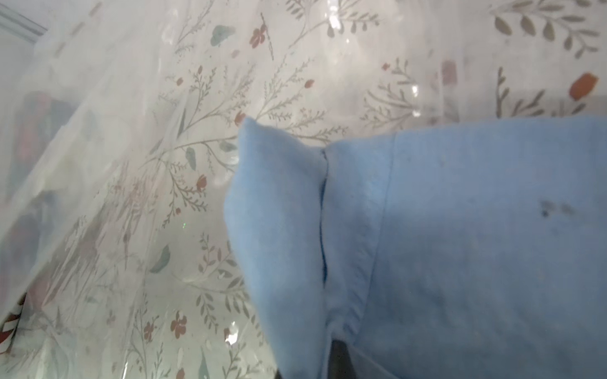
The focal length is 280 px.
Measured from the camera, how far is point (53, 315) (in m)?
0.30

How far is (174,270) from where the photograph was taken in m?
0.21

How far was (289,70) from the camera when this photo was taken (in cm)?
19.0

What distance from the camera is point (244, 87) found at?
0.695 feet

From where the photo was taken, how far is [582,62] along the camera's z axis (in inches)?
4.10

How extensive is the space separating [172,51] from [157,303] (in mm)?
218

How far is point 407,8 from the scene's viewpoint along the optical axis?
0.15 meters

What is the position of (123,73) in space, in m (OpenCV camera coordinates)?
(-0.206, -0.125, 0.336)

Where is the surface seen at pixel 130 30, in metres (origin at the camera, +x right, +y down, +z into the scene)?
(-0.207, -0.178, 0.352)

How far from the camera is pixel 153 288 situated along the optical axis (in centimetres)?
22.0

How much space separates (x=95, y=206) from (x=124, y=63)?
0.16m

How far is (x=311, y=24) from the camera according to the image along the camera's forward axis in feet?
0.61

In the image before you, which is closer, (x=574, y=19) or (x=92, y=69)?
(x=574, y=19)

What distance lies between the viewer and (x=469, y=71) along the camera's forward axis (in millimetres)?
126

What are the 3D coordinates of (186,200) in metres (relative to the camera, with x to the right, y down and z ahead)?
(-0.091, 0.008, 0.221)

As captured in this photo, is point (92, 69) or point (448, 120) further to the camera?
point (92, 69)

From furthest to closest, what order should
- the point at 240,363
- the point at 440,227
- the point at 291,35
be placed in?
the point at 291,35 > the point at 240,363 > the point at 440,227

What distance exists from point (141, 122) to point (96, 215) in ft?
0.34

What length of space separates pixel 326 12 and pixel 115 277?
265 mm

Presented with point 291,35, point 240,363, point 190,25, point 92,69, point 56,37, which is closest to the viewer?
point 240,363

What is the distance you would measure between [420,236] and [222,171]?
0.15 meters

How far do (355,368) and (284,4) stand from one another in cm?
21.5

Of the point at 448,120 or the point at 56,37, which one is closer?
the point at 448,120
